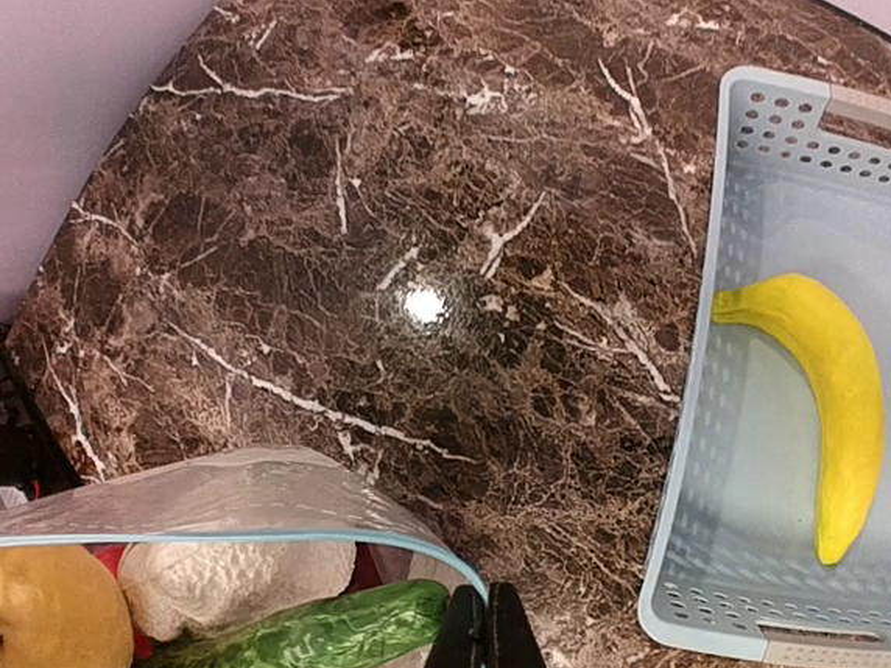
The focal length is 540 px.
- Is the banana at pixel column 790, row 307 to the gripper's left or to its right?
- Should be right.
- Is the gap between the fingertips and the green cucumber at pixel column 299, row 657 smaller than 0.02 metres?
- No.
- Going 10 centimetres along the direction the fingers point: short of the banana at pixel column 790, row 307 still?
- Yes.
